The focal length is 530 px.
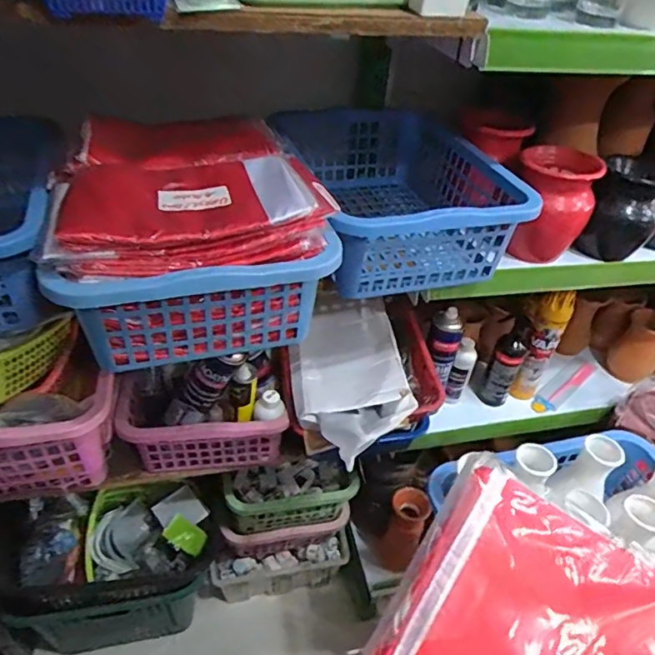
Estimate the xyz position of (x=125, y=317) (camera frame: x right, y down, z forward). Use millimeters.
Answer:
(-211, -10, 552)

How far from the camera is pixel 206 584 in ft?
4.63

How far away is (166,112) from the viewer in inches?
37.60

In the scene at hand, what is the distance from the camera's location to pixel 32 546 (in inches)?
42.34

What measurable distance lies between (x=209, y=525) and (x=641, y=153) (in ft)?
3.76

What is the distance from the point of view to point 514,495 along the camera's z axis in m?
0.41

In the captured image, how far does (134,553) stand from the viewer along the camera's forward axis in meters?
1.12

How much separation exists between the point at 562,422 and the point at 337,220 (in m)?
0.84

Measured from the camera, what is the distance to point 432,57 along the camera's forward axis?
87.1cm

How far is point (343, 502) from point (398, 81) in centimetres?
93.7

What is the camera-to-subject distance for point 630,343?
1.25 m

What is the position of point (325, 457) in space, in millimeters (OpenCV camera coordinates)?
(-5, 312, 1265)

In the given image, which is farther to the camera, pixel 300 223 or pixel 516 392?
pixel 516 392

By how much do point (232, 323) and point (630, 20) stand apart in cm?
65.5

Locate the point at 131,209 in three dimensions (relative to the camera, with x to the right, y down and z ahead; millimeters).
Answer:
(-258, -155, 694)

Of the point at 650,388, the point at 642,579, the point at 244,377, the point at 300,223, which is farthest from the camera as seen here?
the point at 650,388

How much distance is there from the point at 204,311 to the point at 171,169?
0.21m

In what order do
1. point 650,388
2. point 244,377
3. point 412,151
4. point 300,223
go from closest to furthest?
point 300,223 → point 244,377 → point 412,151 → point 650,388

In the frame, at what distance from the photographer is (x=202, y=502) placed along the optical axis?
1149 millimetres

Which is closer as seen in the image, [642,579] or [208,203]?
[642,579]

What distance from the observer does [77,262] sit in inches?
20.01

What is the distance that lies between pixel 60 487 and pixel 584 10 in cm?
109.2

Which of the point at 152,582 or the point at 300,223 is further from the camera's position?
the point at 152,582
